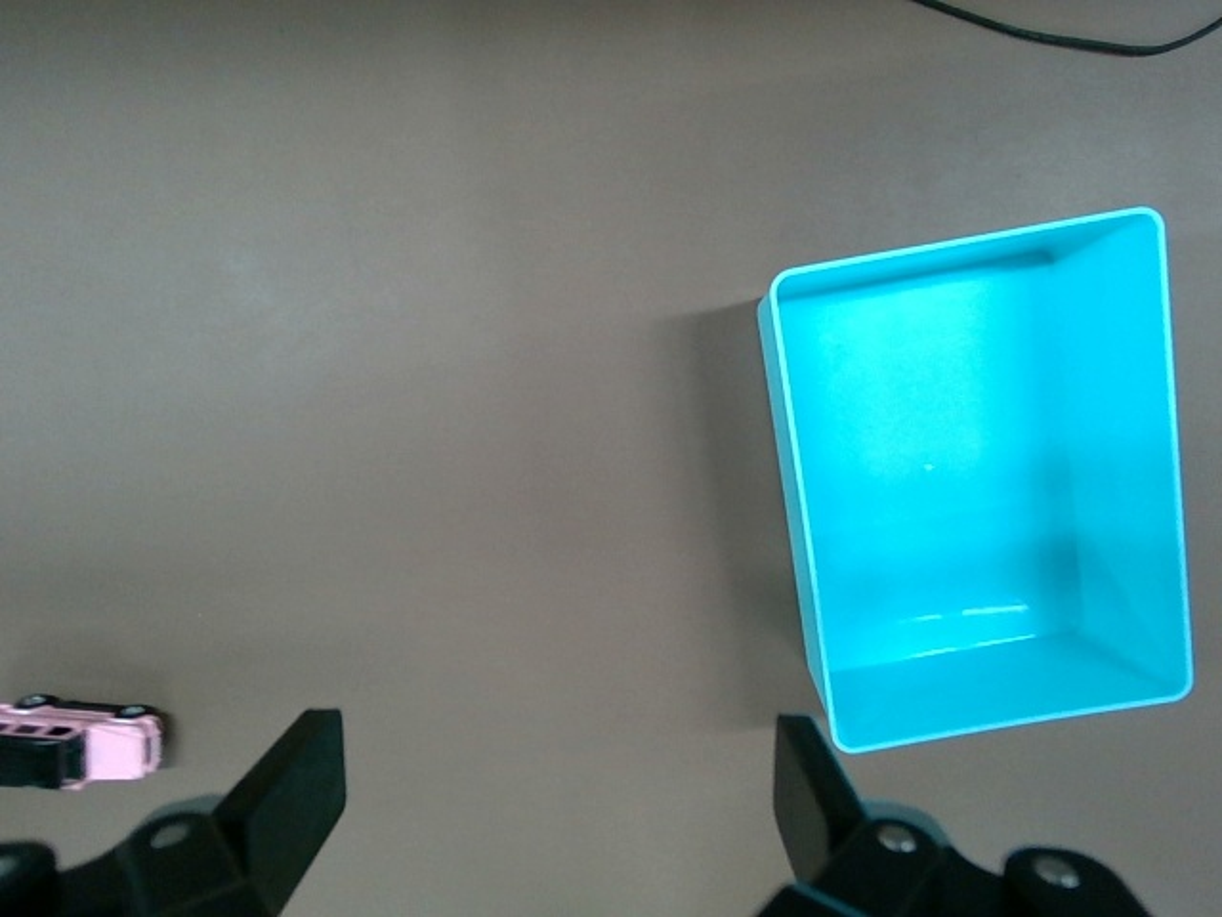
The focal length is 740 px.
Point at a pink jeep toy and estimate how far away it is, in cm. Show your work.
Position in the image: (58, 744)
Edges: (82, 702), (82, 786)
Span in pixels = 786 - 702 = 84 px
Physical span ≈ 6.4 cm
Distance = focal length · physical span / span in pixels = 740 · 6.4 / 84 = 56.4 cm
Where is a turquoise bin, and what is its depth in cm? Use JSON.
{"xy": [974, 390], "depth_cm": 56.1}
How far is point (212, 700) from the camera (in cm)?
60.0
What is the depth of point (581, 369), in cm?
56.0
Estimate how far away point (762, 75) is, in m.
0.530
